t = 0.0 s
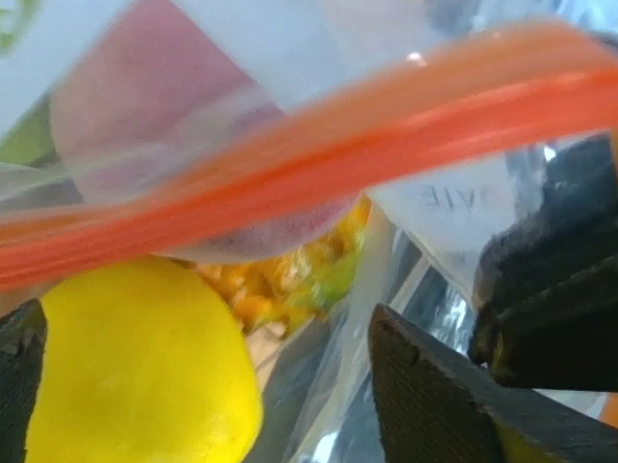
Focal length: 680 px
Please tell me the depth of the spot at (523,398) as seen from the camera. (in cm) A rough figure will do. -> approx. 10 cm
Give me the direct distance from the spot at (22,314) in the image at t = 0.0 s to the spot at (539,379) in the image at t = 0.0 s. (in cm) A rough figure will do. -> approx. 10 cm
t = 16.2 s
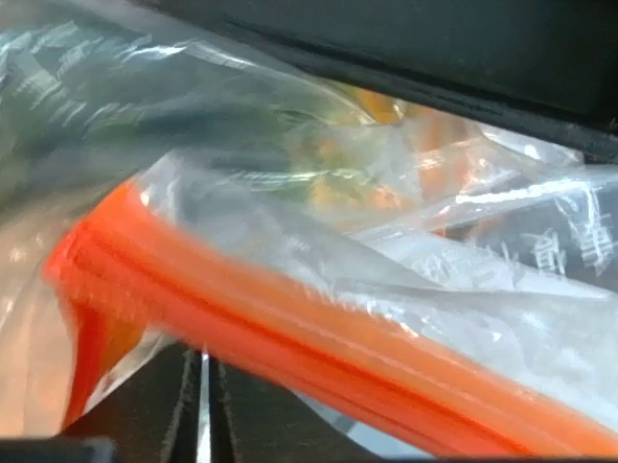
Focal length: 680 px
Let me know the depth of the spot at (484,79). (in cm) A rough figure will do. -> approx. 12 cm
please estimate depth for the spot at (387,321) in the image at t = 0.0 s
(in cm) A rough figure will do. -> approx. 14 cm
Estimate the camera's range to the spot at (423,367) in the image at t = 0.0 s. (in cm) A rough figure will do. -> approx. 12 cm
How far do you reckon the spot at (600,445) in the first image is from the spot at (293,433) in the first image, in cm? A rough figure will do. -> approx. 26 cm
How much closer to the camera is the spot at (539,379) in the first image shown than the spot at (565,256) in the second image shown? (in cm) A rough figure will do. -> 17 cm
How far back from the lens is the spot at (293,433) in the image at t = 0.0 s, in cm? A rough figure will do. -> approx. 33 cm
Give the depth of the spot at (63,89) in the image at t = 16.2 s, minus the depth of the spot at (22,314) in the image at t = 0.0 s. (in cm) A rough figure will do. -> 4 cm
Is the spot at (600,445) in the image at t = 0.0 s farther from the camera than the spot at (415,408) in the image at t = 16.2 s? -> no
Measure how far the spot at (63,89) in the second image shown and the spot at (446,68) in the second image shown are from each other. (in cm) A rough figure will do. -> approx. 11 cm
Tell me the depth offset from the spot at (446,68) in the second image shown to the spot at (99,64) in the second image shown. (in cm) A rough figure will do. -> approx. 7 cm
